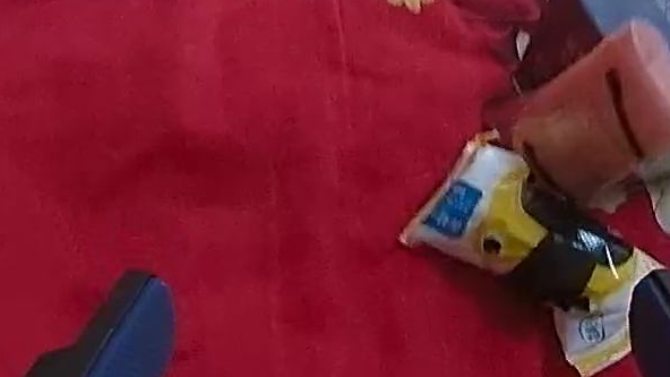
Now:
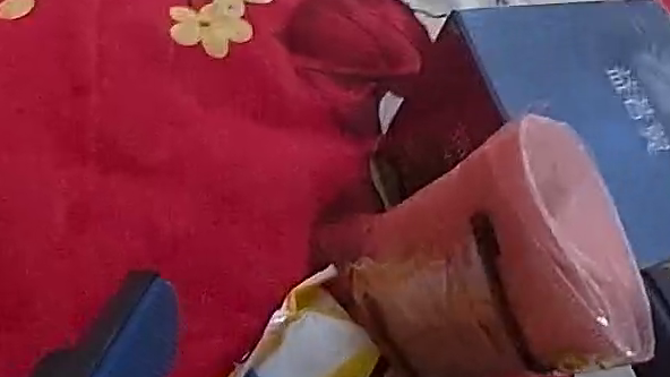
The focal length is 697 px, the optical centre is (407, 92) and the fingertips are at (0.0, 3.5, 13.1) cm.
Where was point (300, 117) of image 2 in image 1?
[468, 47]
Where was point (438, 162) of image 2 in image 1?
[559, 64]
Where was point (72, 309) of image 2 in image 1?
[341, 156]
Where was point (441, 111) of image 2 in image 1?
[558, 33]
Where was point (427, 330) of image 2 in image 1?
[559, 141]
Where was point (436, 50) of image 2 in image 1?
[550, 1]
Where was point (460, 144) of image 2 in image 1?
[572, 50]
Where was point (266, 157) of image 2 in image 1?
[450, 70]
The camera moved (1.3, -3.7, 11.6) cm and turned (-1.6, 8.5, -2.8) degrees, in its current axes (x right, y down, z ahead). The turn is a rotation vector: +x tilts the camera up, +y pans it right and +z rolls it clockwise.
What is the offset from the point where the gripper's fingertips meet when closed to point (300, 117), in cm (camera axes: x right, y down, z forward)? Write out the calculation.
Match in image 1: (468, 47)
Lens distortion: small
Corrected for the turn = (468, 47) rotated by (1.6, -8.5, 2.8) degrees = (367, 28)
Shift in y = 28 - 117 = -89 px
Pixels from centre = 28 - 92 = -64 px
Depth = (focal length * move down - pixels from centre * move ahead) / shift = (697 * (-3.7) - (-64) * 11.6) / (-89) = (-2578.9 - (-742.4)) / (-89) = -1836.5 / (-89) = 20.6 cm
Right of the camera = (x - centre x) * depth / focal length = (300 - 407) * 20.6 / 697 = -3.2 cm
Down from the camera = (y - centre y) * depth / focal length = (117 - 92) * 20.6 / 697 = 0.7 cm
From the fingertips = (right, down, depth) - fingertips = (-3.2, 0.7, 20.6) - (0.0, 3.5, 13.1) = (-3.2, -2.8, 7.5) cm
Would the fingertips close on that exact spot? no
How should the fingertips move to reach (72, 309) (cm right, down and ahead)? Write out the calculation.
Match in image 1: (341, 156)
Lens distortion: too large to triangulate
Estimated depth ≈ 14.6 cm
Right of the camera ≈ -7.9 cm
Down from the camera ≈ 5.1 cm
From the fingertips = (right, down, depth) - fingertips = (-7.9, 5.1, 14.6) - (0.0, 3.5, 13.1) = (-7.9, 1.6, 1.5) cm
Would the fingertips close on that exact spot? no
